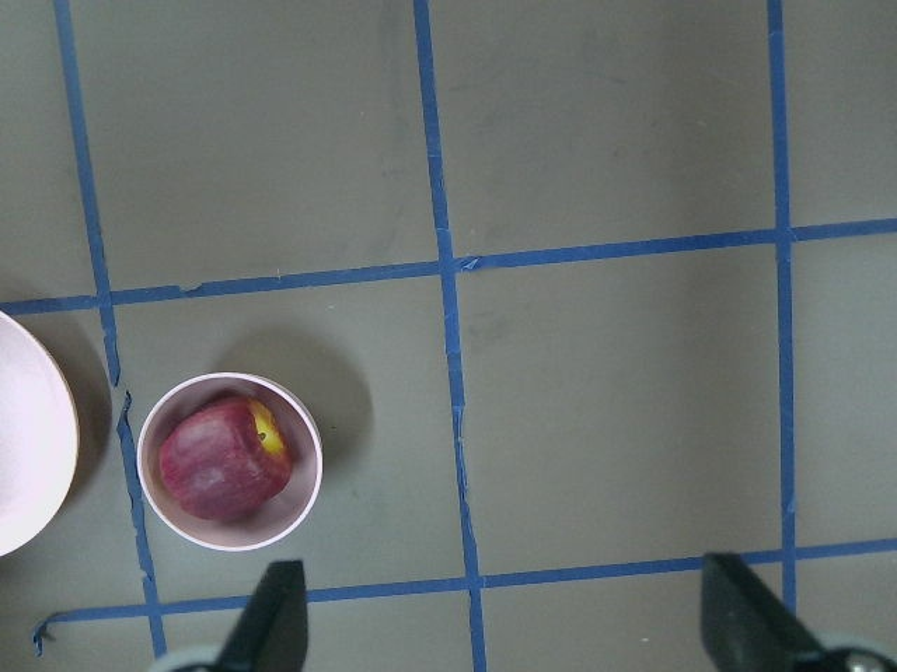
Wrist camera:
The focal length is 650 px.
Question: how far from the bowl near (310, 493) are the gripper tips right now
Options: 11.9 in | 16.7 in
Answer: 11.9 in

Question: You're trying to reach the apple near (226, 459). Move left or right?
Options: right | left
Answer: left

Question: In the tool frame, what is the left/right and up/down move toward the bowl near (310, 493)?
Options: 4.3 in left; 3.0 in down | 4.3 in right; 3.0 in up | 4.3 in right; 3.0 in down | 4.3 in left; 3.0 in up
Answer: 4.3 in left; 3.0 in down

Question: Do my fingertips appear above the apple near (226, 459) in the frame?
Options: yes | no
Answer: no

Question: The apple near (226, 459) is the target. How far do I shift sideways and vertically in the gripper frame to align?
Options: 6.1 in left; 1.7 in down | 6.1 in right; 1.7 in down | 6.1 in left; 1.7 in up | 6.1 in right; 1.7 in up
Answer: 6.1 in left; 1.7 in down

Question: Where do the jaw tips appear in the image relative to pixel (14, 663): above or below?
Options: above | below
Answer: above

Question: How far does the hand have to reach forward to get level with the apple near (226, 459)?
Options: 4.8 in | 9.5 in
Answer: 9.5 in

